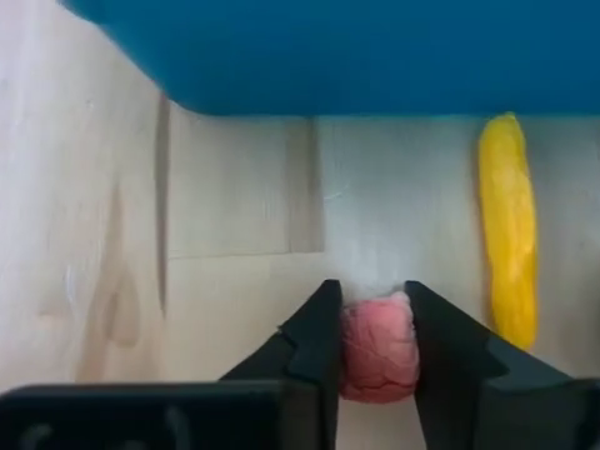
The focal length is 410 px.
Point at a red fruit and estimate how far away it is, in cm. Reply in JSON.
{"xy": [376, 356], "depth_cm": 8.6}
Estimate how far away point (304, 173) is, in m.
0.125
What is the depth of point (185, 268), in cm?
11.6
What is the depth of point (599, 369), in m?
0.118
